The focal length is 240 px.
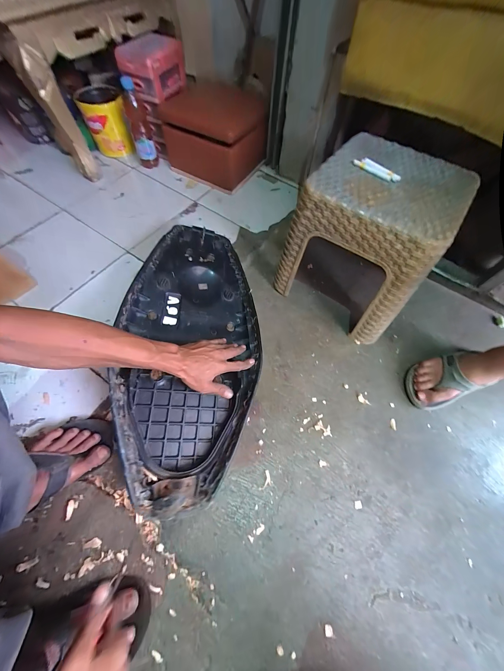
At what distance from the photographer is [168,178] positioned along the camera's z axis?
34.14 inches

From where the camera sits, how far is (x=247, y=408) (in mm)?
495

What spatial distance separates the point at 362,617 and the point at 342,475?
0.200m

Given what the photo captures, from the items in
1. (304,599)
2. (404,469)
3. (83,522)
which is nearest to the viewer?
(304,599)

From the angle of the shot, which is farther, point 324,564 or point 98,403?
point 98,403

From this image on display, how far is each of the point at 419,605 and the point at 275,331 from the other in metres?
0.560

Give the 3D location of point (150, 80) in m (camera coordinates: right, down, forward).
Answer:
(-0.290, -0.725, 0.695)

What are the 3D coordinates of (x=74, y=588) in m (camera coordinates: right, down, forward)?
(-0.292, 0.417, 0.402)

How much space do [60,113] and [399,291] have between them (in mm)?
992

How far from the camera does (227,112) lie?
75.8cm

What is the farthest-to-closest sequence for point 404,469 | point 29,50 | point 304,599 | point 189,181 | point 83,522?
point 189,181 > point 29,50 > point 404,469 > point 83,522 > point 304,599

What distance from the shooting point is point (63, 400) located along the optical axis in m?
0.536

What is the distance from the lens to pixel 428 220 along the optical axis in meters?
0.416

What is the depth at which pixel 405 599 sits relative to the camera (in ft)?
1.351

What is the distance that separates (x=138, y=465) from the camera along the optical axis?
1.357ft

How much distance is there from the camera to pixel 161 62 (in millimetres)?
726

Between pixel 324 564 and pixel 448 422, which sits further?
pixel 448 422

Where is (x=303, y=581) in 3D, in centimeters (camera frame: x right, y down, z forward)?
(8.7, 41.8, 41.5)

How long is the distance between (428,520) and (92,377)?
749mm

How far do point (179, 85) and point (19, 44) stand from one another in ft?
1.332

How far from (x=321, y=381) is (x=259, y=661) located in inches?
18.26

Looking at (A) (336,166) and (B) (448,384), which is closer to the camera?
(A) (336,166)

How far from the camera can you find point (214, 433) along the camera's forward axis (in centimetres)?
48.6
